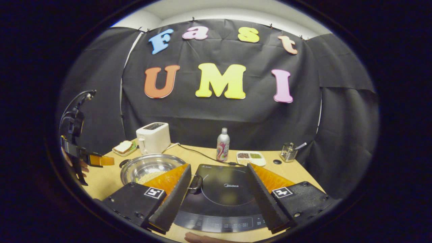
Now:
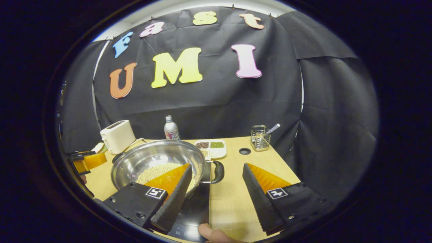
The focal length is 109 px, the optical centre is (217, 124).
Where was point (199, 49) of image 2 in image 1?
[244, 67]
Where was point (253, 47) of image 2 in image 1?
[288, 74]
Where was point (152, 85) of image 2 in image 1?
[196, 94]
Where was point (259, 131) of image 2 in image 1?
[288, 147]
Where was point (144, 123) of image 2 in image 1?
[181, 128]
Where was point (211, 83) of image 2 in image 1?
[252, 102]
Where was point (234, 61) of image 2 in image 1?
[273, 85]
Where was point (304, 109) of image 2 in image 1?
[319, 132]
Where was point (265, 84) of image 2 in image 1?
[293, 108]
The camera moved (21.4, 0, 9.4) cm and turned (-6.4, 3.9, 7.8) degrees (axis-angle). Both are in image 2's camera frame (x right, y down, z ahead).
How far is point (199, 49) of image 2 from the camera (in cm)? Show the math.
In image 1: (244, 67)
Lens distortion: too large to triangulate
Estimated depth ~ 57.4 cm
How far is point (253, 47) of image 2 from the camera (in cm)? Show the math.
In image 1: (288, 74)
Lens distortion: too large to triangulate
Estimated depth ~ 54.0 cm
